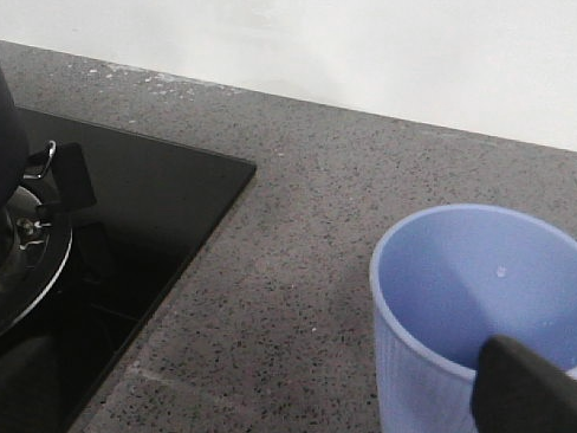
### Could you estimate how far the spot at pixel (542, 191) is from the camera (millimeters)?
396 millimeters.

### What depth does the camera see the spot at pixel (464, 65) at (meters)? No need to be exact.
0.43 meters.

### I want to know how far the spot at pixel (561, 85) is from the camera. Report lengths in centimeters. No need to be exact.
42 centimeters.

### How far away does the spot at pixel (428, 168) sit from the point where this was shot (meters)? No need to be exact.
0.42 meters.

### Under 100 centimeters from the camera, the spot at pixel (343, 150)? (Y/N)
Y.

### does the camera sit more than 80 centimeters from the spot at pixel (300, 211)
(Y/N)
N.

